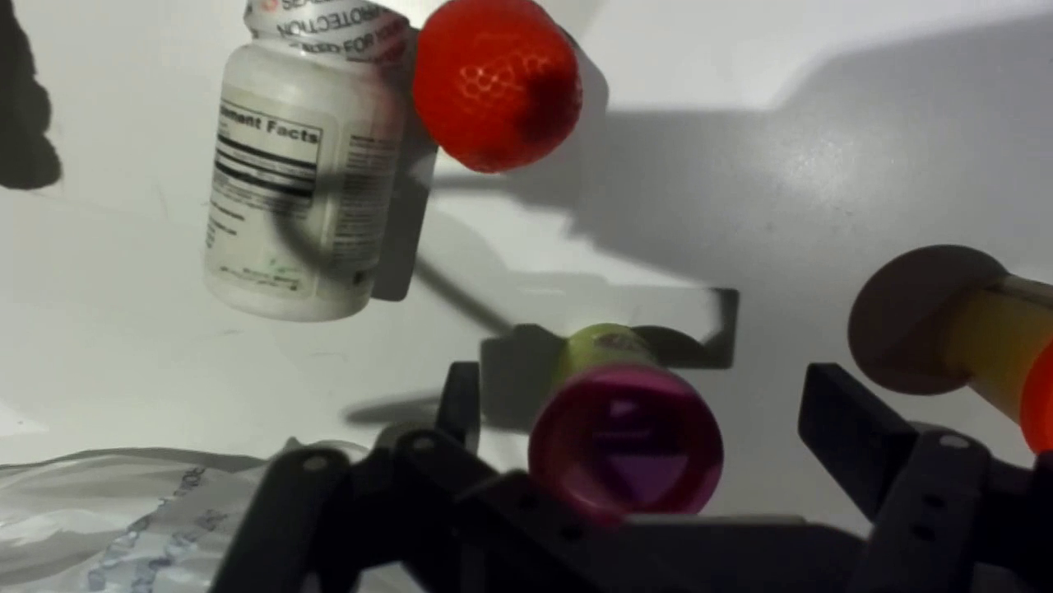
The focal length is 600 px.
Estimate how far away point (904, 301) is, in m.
0.199
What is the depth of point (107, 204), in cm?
19.9
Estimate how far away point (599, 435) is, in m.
0.153
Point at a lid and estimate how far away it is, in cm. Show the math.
Pixel: (627, 447)
Opposite edges: (529, 451), (719, 433)
Span in pixels = √((719 − 529)² + (451 − 433)²) = 191 px
Actual span ≈ 4.8 cm
Distance = focal length × actual span / span in pixels = 600 × 4.8 / 191 = 15.1 cm
